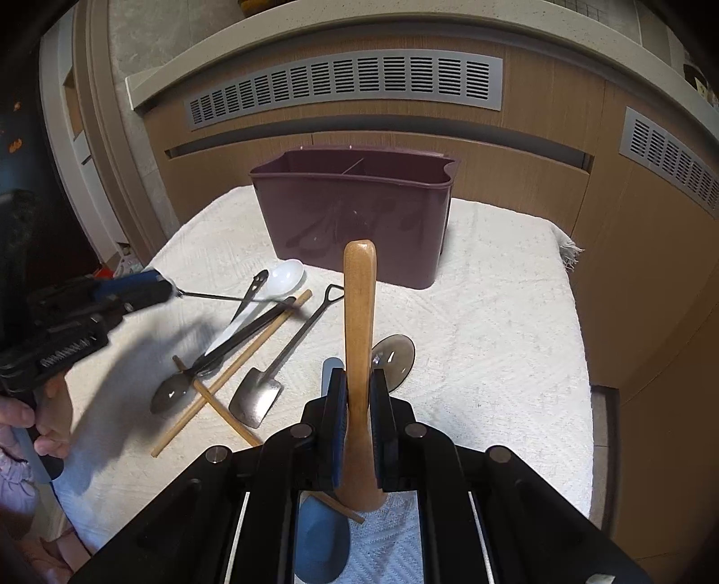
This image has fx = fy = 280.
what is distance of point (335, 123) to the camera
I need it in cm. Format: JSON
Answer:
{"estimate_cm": 37.0}
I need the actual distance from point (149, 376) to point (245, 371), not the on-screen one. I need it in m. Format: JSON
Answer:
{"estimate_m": 0.109}
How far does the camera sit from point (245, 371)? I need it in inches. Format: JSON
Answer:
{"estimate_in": 8.1}
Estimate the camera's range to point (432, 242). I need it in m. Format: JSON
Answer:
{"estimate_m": 0.216}
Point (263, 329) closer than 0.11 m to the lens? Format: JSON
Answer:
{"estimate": false}
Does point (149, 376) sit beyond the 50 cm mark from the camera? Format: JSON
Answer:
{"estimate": false}
